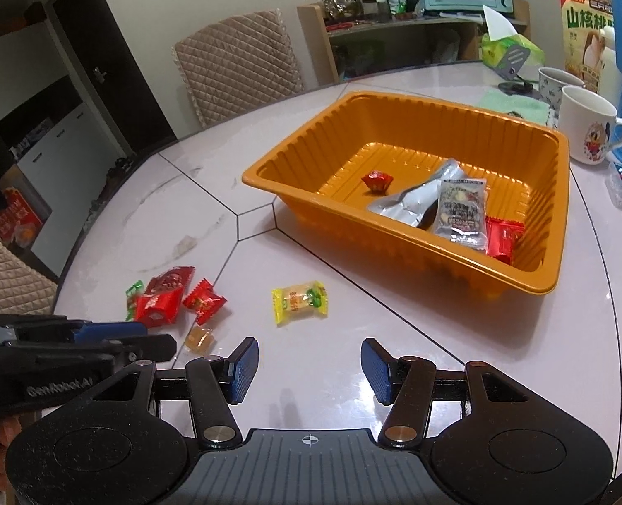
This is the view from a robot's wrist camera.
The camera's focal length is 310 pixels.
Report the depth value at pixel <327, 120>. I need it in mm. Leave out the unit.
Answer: 335
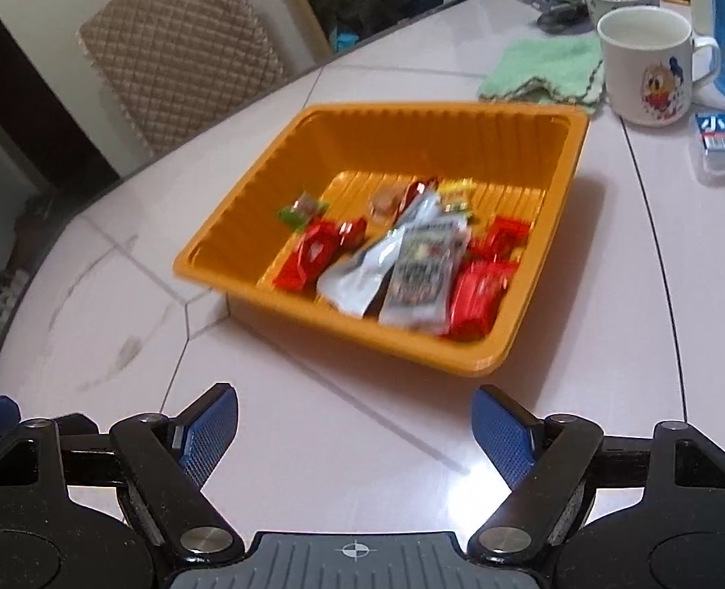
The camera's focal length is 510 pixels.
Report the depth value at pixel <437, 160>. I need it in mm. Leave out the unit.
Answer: 414
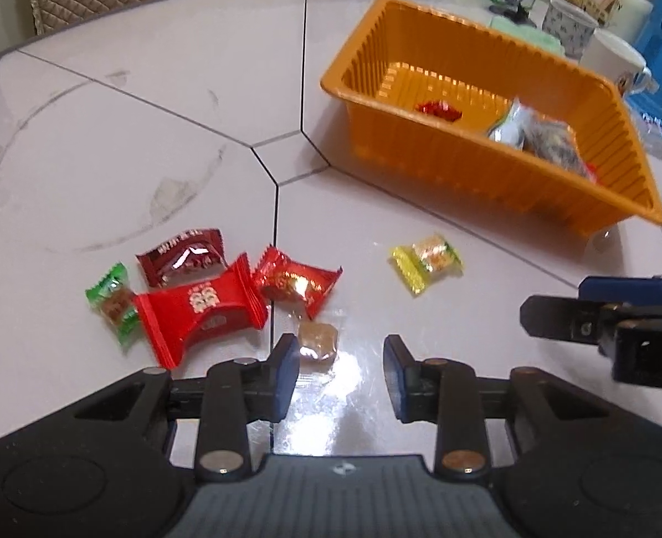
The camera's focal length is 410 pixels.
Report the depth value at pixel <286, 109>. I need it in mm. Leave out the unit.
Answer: 329
